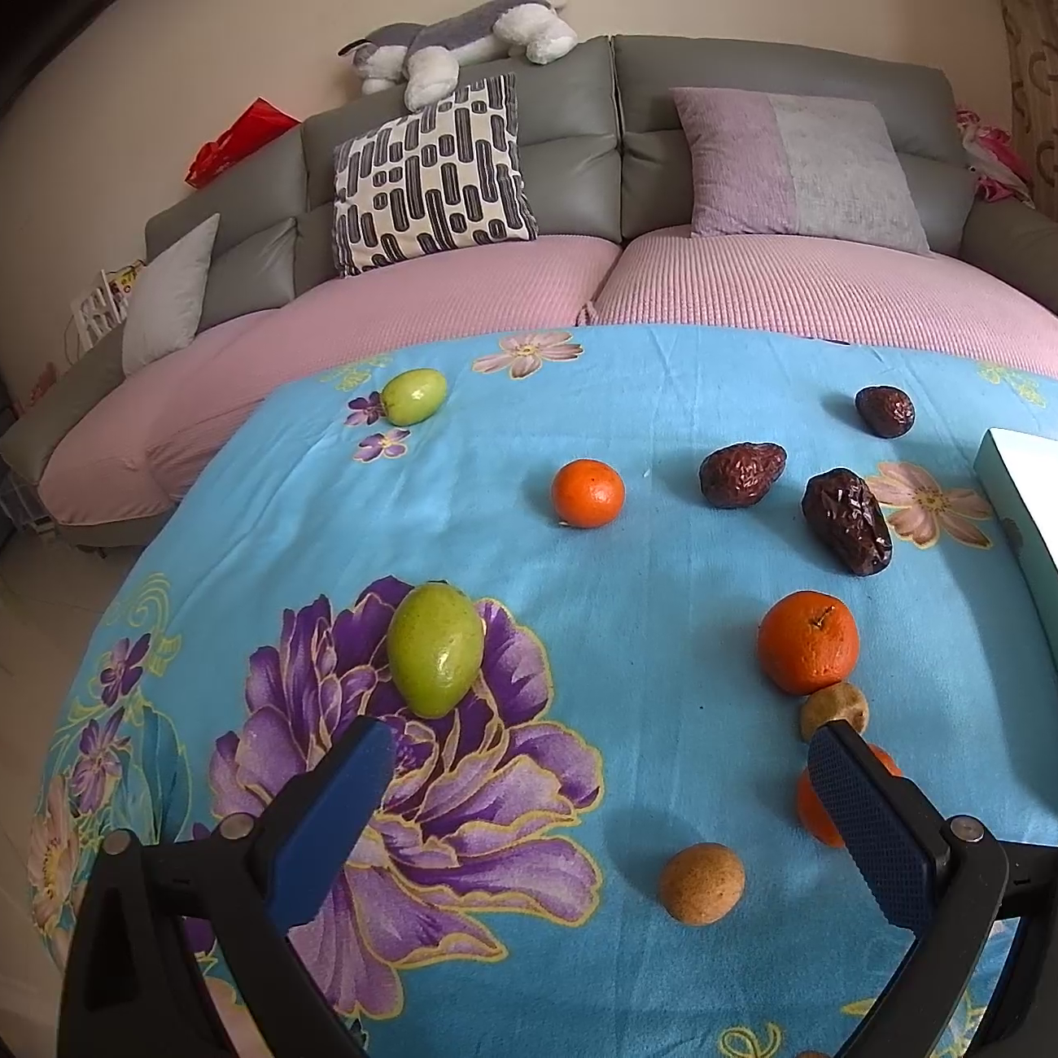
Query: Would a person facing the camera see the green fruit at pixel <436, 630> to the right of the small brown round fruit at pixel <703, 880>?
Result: yes
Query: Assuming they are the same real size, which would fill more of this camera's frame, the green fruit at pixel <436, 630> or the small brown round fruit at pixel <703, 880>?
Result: the small brown round fruit
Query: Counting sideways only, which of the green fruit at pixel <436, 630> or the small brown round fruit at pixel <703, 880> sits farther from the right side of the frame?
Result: the green fruit
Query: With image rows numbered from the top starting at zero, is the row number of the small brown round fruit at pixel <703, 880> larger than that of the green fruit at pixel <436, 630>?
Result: yes
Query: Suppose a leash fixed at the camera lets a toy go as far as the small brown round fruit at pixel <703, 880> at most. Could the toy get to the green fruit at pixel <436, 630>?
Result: no
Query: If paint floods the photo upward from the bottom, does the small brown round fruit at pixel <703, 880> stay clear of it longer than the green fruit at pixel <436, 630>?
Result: no
